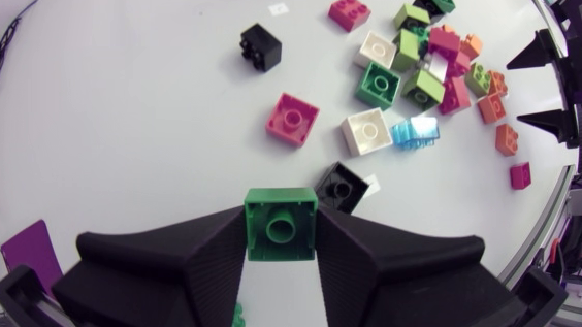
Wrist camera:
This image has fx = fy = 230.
Using depth, how far is the black brick at 344,187 from the white brick at 366,132? Measure in centimetres.
Answer:
~5.0 cm.
How much distance separates the camera from the surface at 440,172? Measure in centimetres.
Answer:
~20.2 cm.
distance camera the green brick at 281,218
Measure in centimetres.
Answer:
~9.6 cm.
What is the true 3D distance from the green brick at 281,218 to the red brick at 292,119? Measure in centimetres.
Answer:
~10.2 cm.
